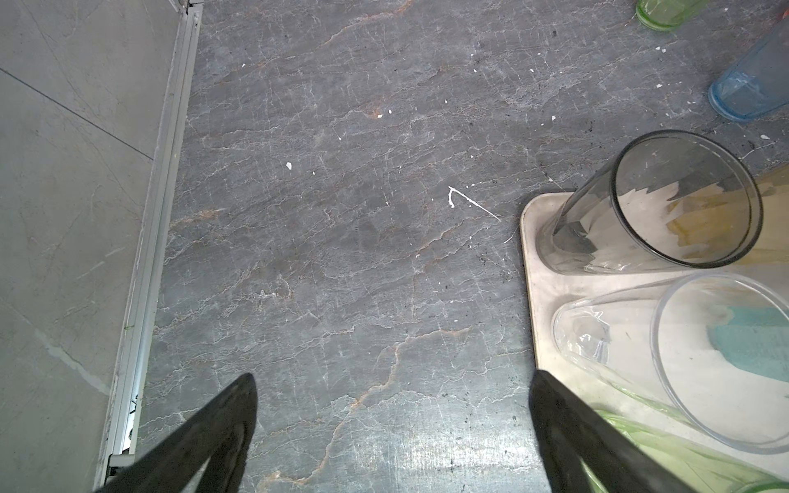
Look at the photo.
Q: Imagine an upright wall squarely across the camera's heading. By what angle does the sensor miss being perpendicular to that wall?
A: 13 deg.
